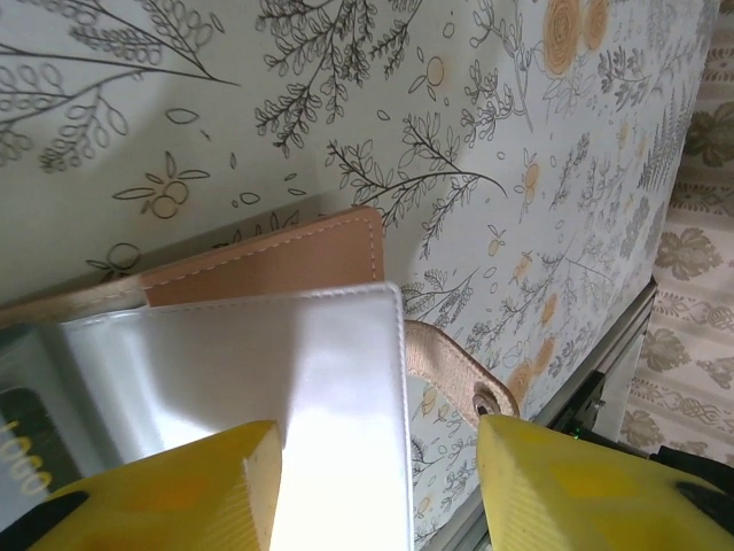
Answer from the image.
Query: Please tell me the depth of the snap at pixel (486, 403) as seen from the camera. Roughly is fine. Tell me briefly.
Result: 12 cm.
Query: What is the distance between the spot at pixel (313, 201) and the dark card at pixel (17, 454), measured point to point? Roughly is fine. Answer in a sentence.
Result: They're about 8 cm apart.
Query: Give me the depth of the dark card at pixel (17, 454). Roughly is fine. Tell me briefly.
Result: 7 cm from the camera.
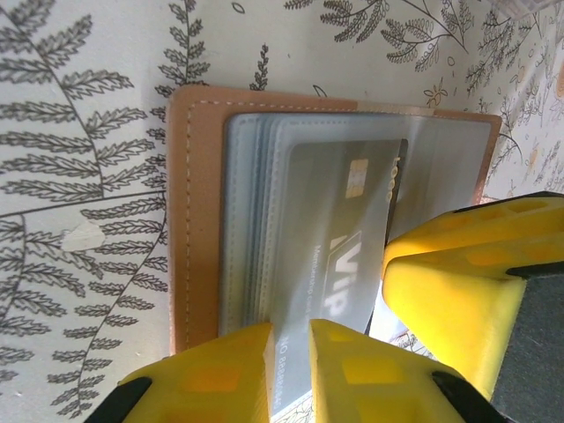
Query: Please tell me the depth of the flowery table at pixel (79, 132) as seen from the camera. Roughly is fine. Tell me briefly.
Result: 6 cm.
Query: What is the distance between the spot at pixel (278, 358) and the spot at pixel (13, 326), measured point to point? Roughly is fine. Answer in a sentence.
Result: They're about 7 cm apart.
Query: Give me the depth of the spot at pixel (536, 317). Roughly is fine. Tell me briefly.
Result: 8 cm from the camera.
